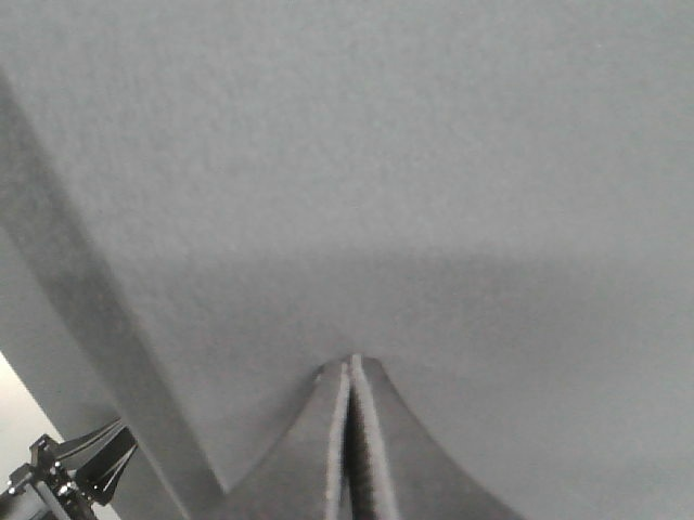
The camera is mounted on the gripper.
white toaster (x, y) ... Not in frame
flat matte grey panel position in the image ... (380, 163)
